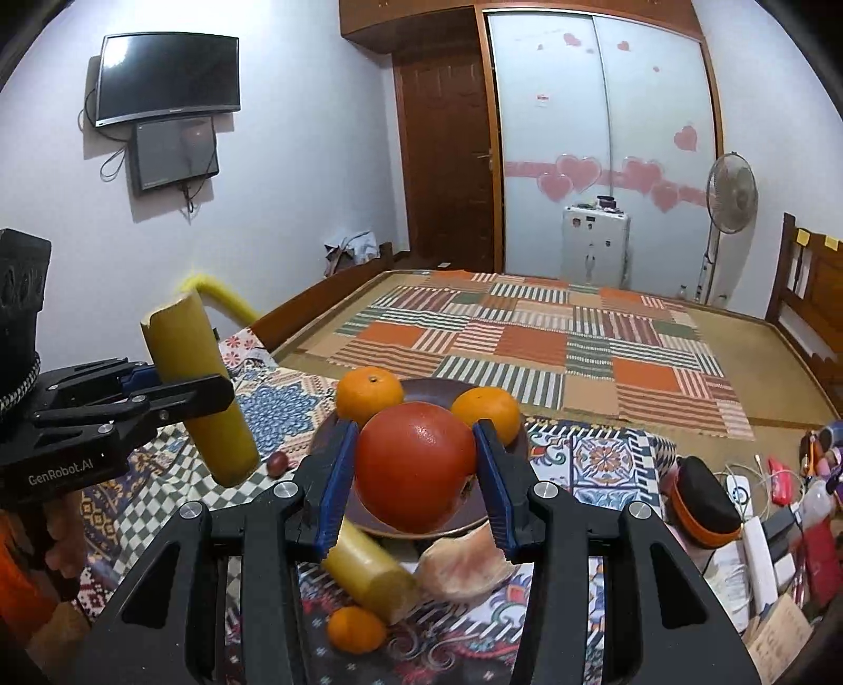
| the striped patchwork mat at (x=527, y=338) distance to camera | 836 millimeters |
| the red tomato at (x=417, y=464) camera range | 99 millimeters |
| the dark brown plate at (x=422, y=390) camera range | 353 millimeters |
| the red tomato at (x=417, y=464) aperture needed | 40 millimeters |
